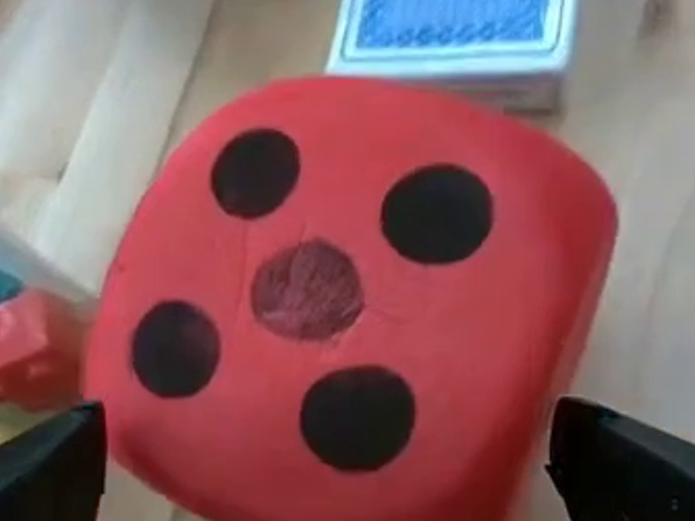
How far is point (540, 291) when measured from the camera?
0.097 m

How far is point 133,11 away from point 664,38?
0.595 ft

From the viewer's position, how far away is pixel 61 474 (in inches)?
3.24

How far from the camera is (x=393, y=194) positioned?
10.7 centimetres

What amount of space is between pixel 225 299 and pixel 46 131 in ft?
0.577

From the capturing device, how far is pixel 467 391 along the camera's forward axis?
3.71 inches

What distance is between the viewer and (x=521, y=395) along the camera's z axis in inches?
3.71

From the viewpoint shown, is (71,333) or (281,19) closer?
(71,333)

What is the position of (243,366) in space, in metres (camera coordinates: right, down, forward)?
(-0.016, 0.017, 0.104)

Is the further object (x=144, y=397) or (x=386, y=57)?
(x=386, y=57)

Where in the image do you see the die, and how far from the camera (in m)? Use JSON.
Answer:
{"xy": [326, 324], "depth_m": 0.102}

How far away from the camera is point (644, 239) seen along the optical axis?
0.177 m

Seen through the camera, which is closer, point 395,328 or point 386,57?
point 395,328

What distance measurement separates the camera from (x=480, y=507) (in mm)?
94

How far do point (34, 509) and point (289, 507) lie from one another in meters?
0.036

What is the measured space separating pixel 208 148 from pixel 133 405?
0.047 m

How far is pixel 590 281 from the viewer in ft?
0.334

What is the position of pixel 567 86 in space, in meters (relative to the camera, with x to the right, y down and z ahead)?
(0.060, -0.048, 0.197)
